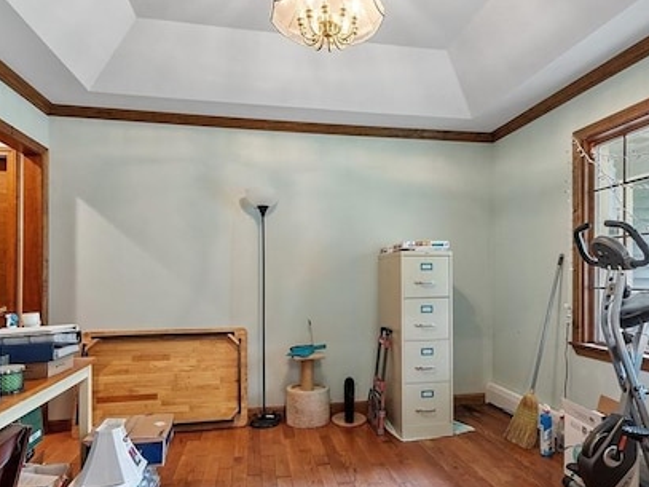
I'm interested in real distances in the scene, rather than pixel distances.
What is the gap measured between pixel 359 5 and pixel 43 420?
3602 mm

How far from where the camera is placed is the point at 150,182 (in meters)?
4.14

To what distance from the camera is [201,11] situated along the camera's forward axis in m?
3.39

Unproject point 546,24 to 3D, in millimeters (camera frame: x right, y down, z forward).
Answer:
(1276, -1248, 2831)

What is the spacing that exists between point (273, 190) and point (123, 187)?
1131mm

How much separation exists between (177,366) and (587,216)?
3169 millimetres

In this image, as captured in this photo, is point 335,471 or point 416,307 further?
point 416,307

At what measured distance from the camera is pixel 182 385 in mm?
3932

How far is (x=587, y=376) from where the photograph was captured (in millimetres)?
3086

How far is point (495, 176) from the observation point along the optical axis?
4447 mm

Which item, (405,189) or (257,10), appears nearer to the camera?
(257,10)

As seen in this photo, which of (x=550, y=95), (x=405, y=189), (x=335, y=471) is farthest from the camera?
(x=405, y=189)

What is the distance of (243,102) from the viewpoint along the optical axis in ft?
12.6

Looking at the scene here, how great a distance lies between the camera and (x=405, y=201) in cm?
438

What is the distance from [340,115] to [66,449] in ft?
10.1

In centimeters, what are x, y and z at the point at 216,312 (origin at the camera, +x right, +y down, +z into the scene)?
(-85, 56, 413)

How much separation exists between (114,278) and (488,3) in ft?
10.8

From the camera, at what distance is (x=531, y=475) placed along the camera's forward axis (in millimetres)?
2768

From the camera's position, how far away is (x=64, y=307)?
401cm

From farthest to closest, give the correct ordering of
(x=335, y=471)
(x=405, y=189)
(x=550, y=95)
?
(x=405, y=189) > (x=550, y=95) > (x=335, y=471)

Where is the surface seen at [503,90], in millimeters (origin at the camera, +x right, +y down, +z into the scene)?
(1275, -1081, 3513)

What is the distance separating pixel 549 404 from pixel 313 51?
3.09 metres

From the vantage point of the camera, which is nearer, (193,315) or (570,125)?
(570,125)
